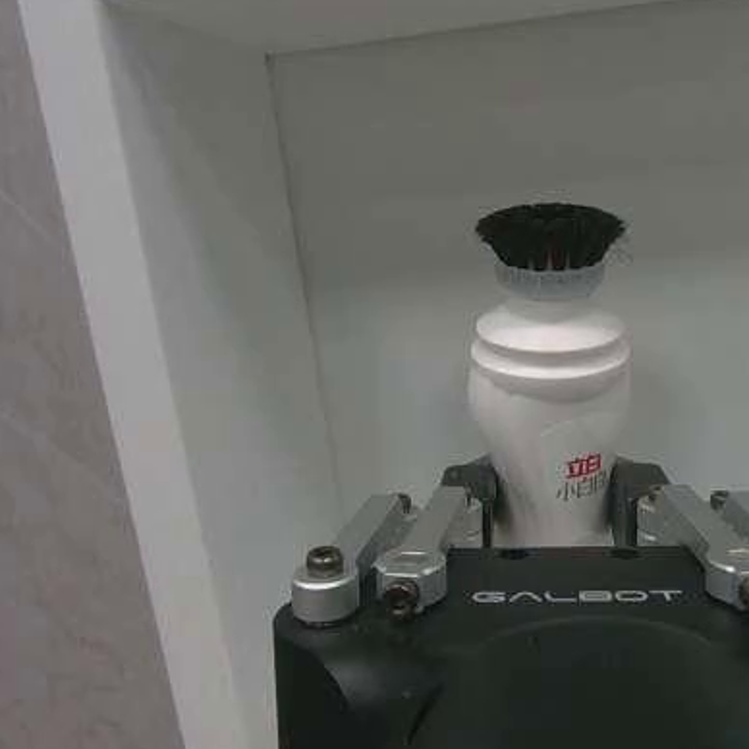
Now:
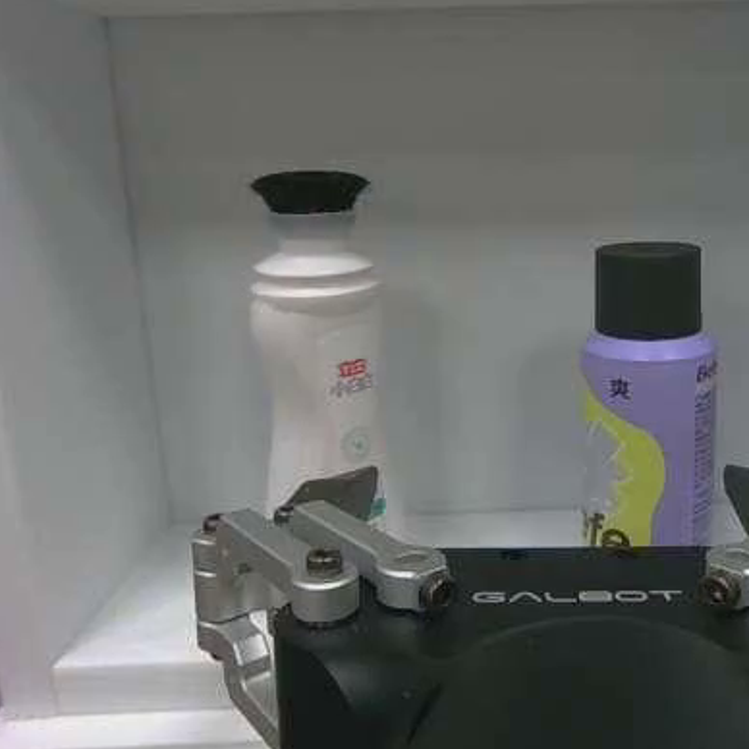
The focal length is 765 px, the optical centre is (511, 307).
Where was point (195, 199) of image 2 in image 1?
[370, 254]
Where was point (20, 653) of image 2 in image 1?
out of view
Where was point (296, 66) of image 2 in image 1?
[482, 93]
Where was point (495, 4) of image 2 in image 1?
[723, 0]
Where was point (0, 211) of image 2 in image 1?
[178, 289]
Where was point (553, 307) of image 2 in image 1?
out of view
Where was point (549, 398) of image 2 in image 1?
out of view
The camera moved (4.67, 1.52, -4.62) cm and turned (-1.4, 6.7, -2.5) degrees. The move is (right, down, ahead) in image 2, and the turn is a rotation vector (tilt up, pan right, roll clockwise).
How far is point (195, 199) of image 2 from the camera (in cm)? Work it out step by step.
Same point in image 1: (370, 254)
Lens distortion: small
With the camera's turn undone = (370, 254) rotated by (1.4, -6.7, 2.5) degrees = (278, 225)
Parallax in x = 278 - 195 = 83 px
Pixels from centre = 278 - 511 = -233 px
Depth = (focal length * move right - pixels from centre * move ahead) / parallax = (765 * 4.67 - (-233) * (-4.62)) / 83 = (3572.55 - 1076.46) / 83 = 2496.09 / 83 = 30.1 cm
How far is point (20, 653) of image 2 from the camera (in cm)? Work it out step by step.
Same point in image 1: out of view, so can't triangulate
Estimated depth ~ 23.6 cm
